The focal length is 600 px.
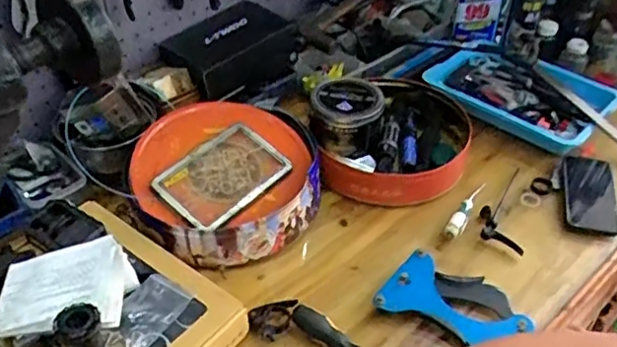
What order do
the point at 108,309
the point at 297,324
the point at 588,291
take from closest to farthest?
the point at 108,309 → the point at 297,324 → the point at 588,291

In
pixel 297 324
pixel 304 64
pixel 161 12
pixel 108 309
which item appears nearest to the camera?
pixel 108 309

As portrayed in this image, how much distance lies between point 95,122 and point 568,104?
82.9cm

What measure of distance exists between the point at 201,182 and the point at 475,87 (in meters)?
0.55

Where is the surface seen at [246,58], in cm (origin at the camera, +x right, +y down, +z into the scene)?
(-11.4, -21.3, 111.8)

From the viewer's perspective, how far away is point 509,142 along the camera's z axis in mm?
1098

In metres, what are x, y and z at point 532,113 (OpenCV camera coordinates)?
(0.413, -0.110, 1.110)

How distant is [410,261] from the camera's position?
2.776 feet

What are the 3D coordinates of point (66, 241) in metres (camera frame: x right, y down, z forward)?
(-0.327, 0.091, 0.814)

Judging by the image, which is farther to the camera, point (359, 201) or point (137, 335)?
point (359, 201)

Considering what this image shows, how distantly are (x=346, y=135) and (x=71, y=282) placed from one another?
0.50 meters

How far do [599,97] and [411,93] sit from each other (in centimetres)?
35.4

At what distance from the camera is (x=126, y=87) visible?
0.96m

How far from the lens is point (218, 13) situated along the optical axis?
1075 mm

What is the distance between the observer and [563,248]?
36.46 inches

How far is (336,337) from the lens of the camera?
0.76 m

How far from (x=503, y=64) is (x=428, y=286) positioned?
1.780ft

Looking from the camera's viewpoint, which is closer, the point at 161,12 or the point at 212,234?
the point at 212,234

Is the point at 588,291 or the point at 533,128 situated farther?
the point at 533,128

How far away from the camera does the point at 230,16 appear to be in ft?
3.55

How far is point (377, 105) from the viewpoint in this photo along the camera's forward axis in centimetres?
101.0

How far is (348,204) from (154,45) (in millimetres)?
450

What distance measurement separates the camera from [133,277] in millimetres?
755
